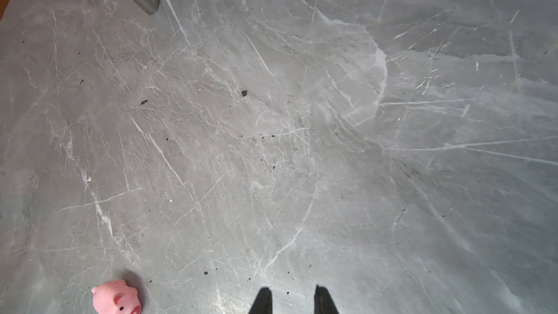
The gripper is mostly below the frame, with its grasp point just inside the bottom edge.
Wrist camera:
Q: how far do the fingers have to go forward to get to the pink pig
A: 9.2 centimeters.
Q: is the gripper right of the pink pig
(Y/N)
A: Y.
